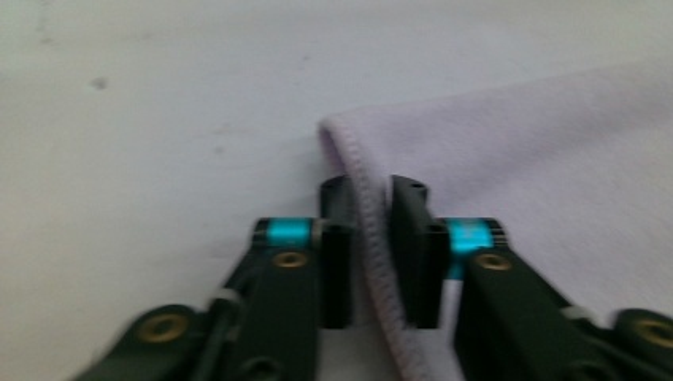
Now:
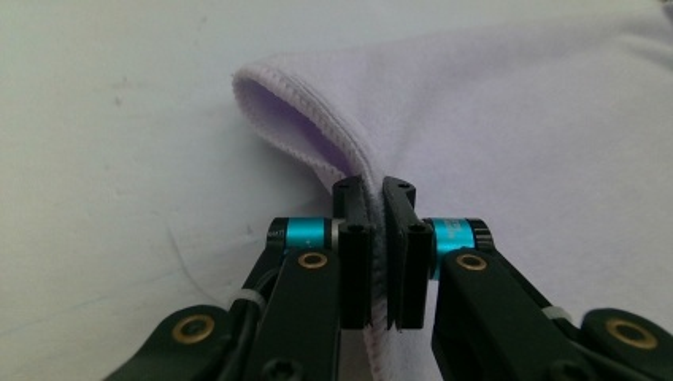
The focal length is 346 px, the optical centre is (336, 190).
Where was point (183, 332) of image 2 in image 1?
on the gripper
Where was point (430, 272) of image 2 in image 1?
on the gripper
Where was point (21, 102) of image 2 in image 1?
[133, 148]
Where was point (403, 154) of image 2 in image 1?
[525, 223]
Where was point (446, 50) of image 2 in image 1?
[577, 91]
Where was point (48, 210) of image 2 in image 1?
[148, 270]
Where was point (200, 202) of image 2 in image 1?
hidden
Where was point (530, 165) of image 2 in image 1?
out of view
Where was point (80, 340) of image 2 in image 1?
out of view
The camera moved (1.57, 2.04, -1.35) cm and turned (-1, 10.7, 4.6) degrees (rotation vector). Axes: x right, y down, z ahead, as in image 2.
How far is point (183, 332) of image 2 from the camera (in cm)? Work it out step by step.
In image 1: it moves with the camera, so can't triangulate
Depth by eye ≈ 5.5 cm
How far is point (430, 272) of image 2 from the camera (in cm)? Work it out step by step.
In image 1: it moves with the camera, so can't triangulate
Depth by eye ≈ 7.9 cm
